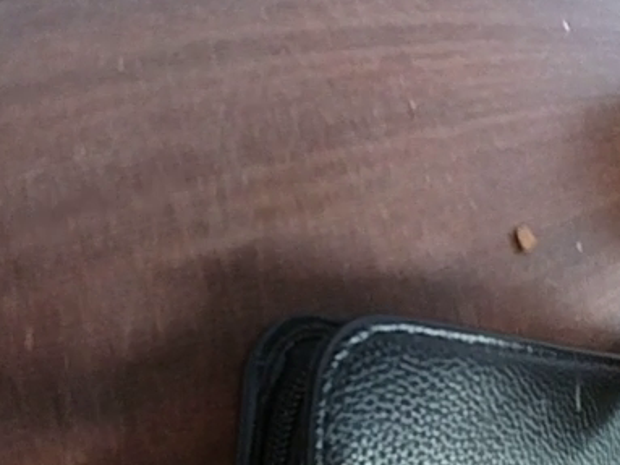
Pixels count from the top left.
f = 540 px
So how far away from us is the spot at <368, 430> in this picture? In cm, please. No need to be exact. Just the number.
10
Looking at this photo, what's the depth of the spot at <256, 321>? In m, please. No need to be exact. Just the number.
0.13
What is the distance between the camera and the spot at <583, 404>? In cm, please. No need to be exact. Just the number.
13
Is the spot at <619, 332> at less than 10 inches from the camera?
Yes
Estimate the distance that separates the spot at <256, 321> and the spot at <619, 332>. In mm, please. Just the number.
159
